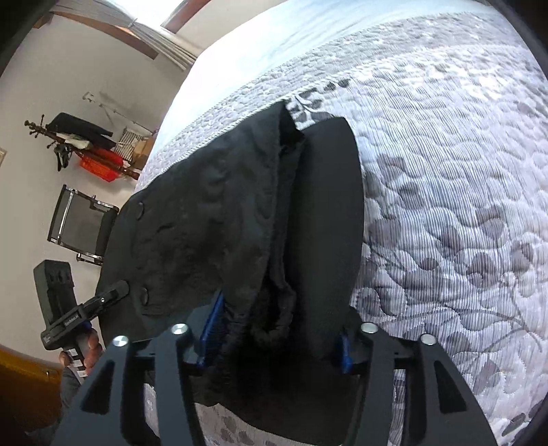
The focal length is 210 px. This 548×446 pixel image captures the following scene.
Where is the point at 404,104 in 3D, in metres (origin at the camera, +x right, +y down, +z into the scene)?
(0.115, -0.114, 0.132)

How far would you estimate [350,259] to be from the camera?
0.092 metres

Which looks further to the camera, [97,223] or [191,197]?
[97,223]

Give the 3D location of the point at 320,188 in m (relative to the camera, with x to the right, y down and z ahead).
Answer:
(0.024, -0.023, 0.103)

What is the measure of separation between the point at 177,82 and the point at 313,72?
6.701ft

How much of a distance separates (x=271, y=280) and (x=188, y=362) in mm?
52

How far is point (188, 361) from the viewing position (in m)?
0.060

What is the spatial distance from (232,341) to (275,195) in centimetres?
7.6

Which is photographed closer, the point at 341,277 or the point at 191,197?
the point at 341,277

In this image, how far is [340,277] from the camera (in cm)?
9.0

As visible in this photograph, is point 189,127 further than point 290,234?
Yes

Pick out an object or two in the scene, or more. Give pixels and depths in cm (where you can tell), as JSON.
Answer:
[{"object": "folding chair", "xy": [79, 226]}, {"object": "clothes rack", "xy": [85, 147]}, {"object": "pants", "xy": [219, 219], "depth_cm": 12.1}]

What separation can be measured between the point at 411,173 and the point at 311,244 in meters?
0.094

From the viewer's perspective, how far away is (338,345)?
75 mm

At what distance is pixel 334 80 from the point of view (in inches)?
7.72

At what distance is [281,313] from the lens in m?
0.094

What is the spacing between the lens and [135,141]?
1.745 metres

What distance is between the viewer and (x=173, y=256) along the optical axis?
0.487 feet
